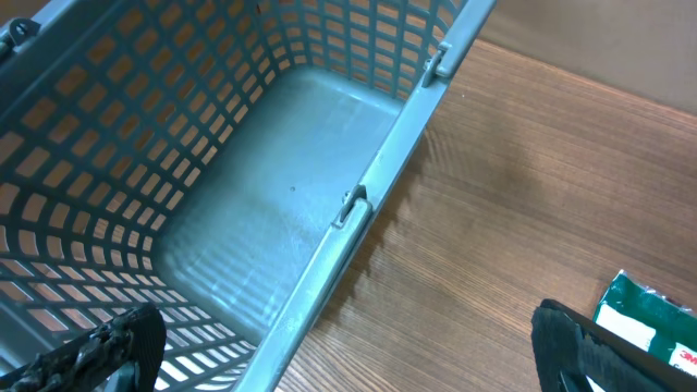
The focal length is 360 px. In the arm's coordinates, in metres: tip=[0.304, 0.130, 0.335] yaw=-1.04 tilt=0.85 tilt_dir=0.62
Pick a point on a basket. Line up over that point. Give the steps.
Basket: pixel (214, 120)
Spot straight below the gripper: (378, 338)
Gap right in the picture ≈ -0.201 m
Gap up in the picture ≈ 0.254 m
Picture right, in the arm's axes = (cos(yaw), sin(yaw)) = (cos(-1.04), sin(-1.04)) = (0.506, -0.862)
Picture up, in the arm's axes = (-sin(yaw), cos(yaw)) = (0.862, 0.506)
Move = gap right * picture right + gap up * picture up = -0.201 * (0.506, -0.862) + 0.254 * (0.862, 0.506) = (0.117, 0.302) m
Target = tip + move = (0.304, 0.130) + (0.117, 0.302) = (0.421, 0.432) m
Length of the move = sqrt(0.117^2 + 0.302^2) = 0.324 m
Lined up before moving (within 0.02 m)? 0.324 >= 0.02, so no
